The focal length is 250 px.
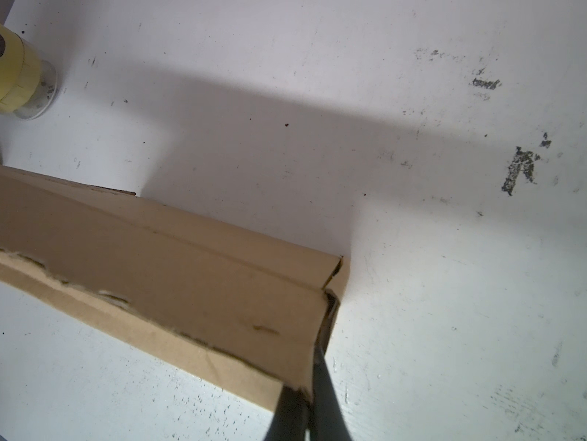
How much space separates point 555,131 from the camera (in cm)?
22.6

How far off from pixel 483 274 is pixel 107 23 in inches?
23.83

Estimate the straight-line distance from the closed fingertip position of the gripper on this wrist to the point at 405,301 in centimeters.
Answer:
18.5

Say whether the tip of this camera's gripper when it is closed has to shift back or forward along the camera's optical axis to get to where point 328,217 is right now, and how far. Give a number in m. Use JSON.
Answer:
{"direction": "forward", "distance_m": 0.178}

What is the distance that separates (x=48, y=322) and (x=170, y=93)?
1.087ft

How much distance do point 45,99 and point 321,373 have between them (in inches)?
21.56

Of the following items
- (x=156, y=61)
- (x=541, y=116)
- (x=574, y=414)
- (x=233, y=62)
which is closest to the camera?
(x=574, y=414)

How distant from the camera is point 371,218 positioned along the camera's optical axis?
26.1 cm

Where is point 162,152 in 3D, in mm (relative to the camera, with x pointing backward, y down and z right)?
(-342, -85, -174)

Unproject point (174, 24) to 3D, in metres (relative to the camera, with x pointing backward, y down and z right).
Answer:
(-0.367, -0.266, -0.172)

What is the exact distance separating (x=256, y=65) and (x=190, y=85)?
97 millimetres

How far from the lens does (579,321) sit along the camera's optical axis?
0.204 m

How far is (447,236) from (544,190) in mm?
98

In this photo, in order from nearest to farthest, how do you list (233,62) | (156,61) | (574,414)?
1. (574,414)
2. (233,62)
3. (156,61)

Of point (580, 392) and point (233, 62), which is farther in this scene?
point (233, 62)

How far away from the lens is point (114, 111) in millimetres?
373

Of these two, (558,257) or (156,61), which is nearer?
(558,257)

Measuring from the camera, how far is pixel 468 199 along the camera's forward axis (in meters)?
0.239

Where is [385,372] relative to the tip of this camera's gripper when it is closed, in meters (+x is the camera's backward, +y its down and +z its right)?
(-0.145, 0.090, 0.087)

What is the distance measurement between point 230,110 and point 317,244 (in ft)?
0.649

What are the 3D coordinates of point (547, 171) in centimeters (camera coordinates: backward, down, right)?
(-22.4, -4.5, 24.7)

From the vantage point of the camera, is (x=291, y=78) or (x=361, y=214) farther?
(x=291, y=78)

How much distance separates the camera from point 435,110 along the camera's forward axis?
258 mm

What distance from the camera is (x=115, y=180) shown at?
0.355 metres

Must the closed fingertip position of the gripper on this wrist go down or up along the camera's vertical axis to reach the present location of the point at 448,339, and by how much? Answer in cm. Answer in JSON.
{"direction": "down", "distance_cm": 5.7}

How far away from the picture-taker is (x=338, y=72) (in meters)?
0.292

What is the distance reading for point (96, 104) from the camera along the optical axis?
38.4 centimetres
